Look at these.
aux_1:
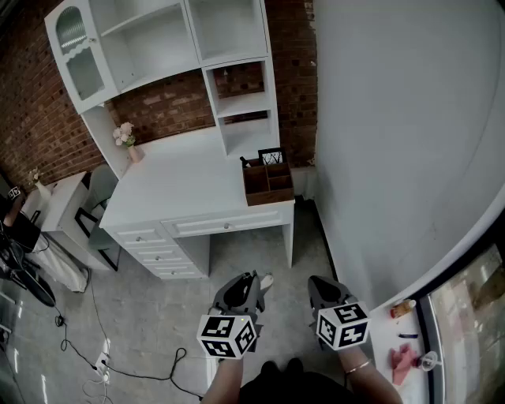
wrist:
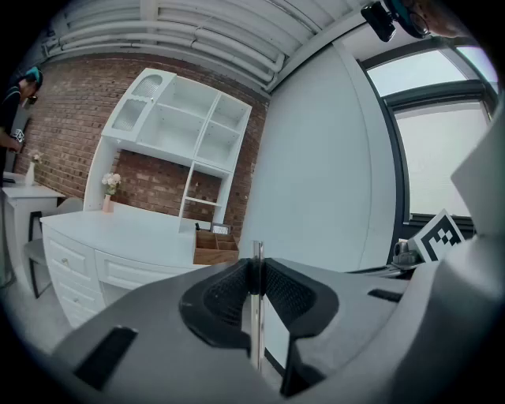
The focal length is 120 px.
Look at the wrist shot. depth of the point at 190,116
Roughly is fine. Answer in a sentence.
It's about 708 mm away.
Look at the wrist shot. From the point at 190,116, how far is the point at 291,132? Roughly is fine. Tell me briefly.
Best guess: 831 mm.
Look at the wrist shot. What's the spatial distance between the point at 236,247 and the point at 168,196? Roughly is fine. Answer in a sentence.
I get 791 mm.
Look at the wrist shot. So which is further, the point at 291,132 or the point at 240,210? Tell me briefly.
Farther: the point at 240,210
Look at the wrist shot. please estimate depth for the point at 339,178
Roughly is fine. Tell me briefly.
Approximately 563 mm.
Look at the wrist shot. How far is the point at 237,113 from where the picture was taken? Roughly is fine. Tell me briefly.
About 985 mm from the camera.
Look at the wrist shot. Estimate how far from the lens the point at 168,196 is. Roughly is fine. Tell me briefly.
Close to 898 mm.
